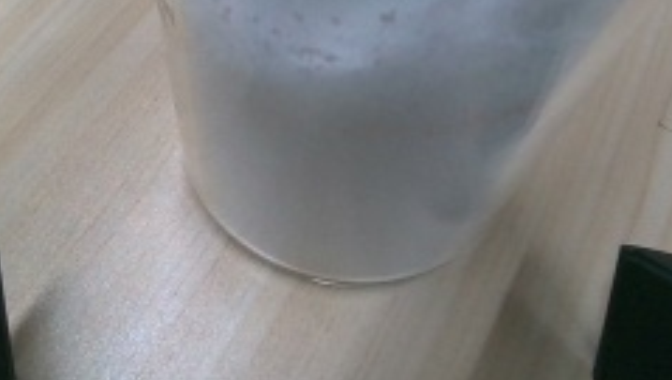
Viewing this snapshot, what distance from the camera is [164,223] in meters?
0.114

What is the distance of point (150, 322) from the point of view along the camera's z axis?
0.111 metres

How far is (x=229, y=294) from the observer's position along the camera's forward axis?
0.101 metres

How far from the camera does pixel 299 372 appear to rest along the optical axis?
0.360 ft

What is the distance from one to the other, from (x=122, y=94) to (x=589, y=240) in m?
0.104

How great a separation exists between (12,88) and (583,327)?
13.0 cm

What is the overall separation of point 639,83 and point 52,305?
0.137 metres

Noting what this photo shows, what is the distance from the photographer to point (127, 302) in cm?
11.2

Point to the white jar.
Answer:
(364, 71)

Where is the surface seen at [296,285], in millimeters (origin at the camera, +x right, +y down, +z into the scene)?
(-7, 16, 101)

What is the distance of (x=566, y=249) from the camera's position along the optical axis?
0.408ft

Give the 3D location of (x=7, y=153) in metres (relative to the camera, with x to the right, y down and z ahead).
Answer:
(-0.072, -0.008, 0.125)

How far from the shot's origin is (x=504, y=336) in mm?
118

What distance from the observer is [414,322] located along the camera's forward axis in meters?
0.105

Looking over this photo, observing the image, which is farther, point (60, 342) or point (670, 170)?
point (670, 170)

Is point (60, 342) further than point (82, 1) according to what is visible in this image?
No
